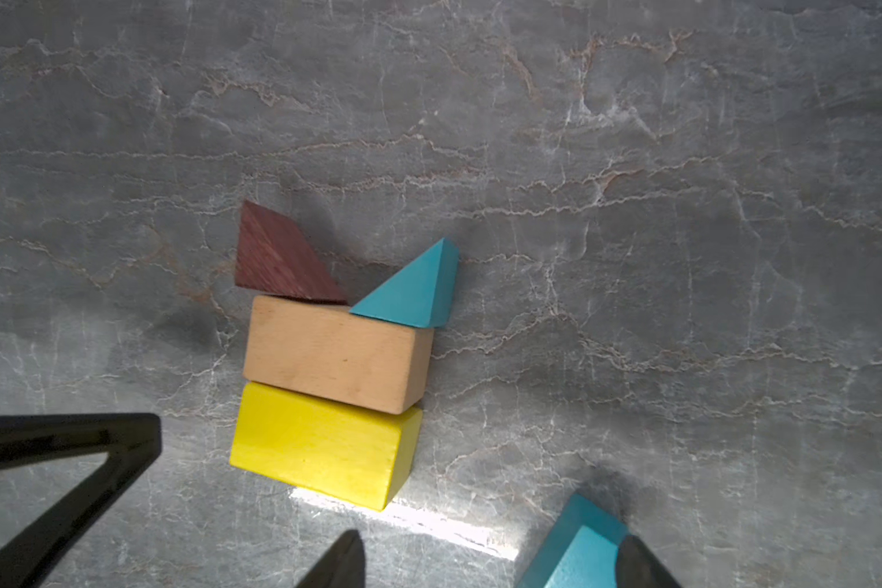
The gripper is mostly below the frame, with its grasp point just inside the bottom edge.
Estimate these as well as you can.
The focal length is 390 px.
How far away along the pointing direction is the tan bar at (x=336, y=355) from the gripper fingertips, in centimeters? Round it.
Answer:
6
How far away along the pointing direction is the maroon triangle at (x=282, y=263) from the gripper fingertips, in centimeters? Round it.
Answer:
7
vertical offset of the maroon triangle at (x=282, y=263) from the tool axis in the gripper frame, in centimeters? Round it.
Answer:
up: 5
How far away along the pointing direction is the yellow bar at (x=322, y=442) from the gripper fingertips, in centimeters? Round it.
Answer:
4
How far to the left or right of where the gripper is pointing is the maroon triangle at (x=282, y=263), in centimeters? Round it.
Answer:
left: 7
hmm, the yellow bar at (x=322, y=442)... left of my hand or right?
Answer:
left
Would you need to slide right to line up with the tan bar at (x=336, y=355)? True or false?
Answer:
False.
